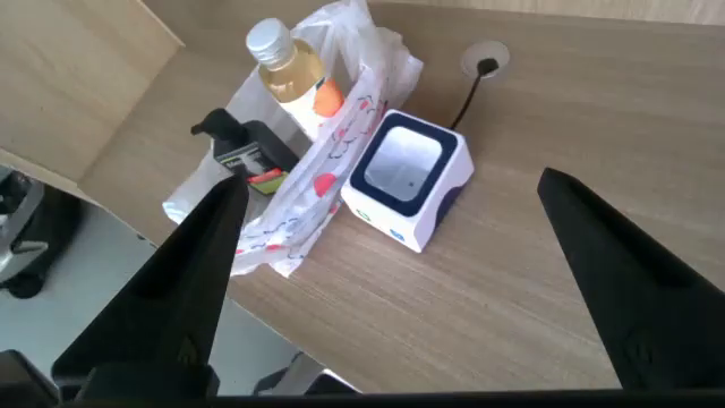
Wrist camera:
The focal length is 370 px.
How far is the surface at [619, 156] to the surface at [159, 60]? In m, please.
About 0.741 metres apart.
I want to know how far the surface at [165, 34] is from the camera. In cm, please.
Close to 68.2 centimetres.
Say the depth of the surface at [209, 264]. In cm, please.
That's 9.1 centimetres.
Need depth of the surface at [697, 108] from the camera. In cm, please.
About 33.4 centimetres from the camera.
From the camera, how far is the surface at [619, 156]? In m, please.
Roughly 0.337 metres from the viewpoint.
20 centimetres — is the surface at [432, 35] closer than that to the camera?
no
